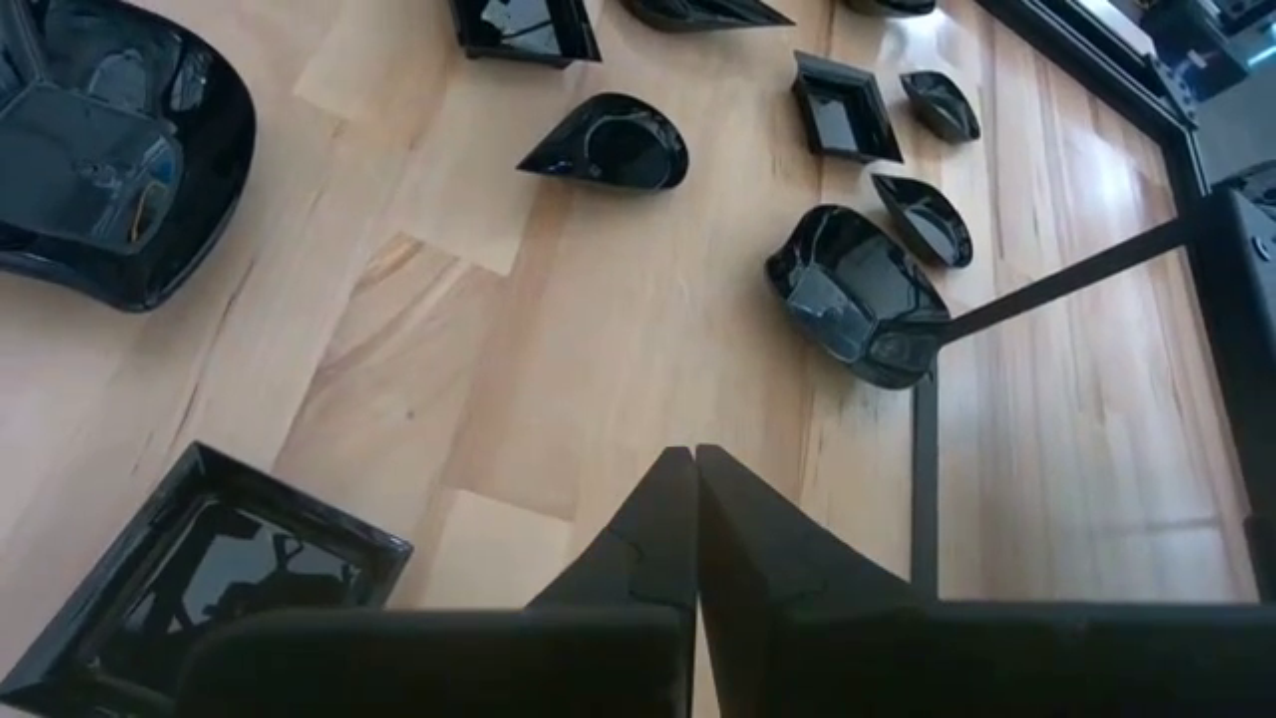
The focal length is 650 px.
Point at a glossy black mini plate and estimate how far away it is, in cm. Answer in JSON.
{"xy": [529, 30], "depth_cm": 27.3}
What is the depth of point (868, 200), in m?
0.354
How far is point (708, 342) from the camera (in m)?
0.271
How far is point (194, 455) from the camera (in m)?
0.164
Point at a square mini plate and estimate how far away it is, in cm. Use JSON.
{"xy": [834, 88], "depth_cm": 35.9}
